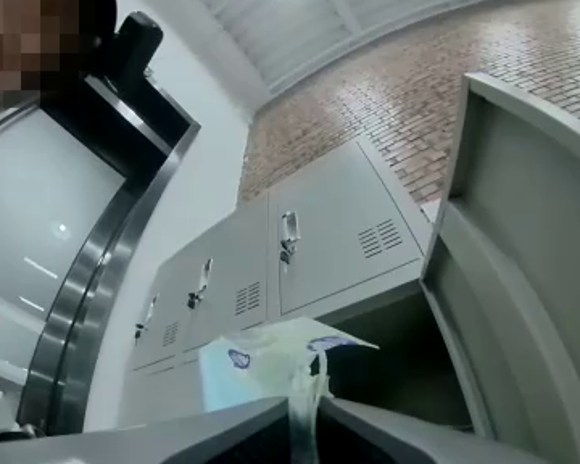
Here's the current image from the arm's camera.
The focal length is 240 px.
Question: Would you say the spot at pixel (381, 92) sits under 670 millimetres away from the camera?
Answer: no

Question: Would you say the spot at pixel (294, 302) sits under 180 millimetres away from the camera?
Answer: no

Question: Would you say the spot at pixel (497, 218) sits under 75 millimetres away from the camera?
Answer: no

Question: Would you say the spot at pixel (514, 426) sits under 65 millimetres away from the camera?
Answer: no

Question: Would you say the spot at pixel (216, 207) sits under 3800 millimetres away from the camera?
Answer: yes

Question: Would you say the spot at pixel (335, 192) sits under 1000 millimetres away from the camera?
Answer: yes

